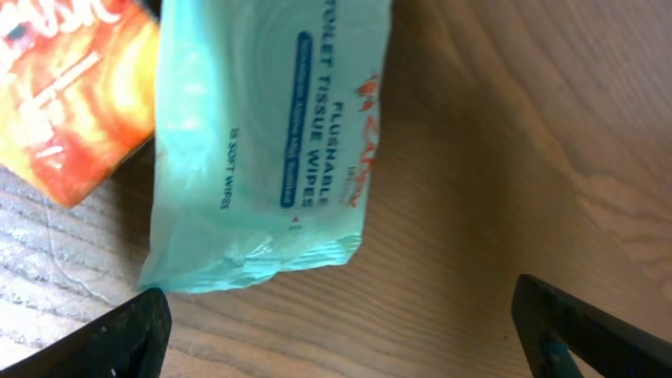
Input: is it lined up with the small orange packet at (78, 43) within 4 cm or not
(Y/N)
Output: N
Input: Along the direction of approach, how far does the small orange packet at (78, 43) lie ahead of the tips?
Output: Around 21 mm
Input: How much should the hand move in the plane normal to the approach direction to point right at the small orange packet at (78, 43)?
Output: 64 mm left, 69 mm up
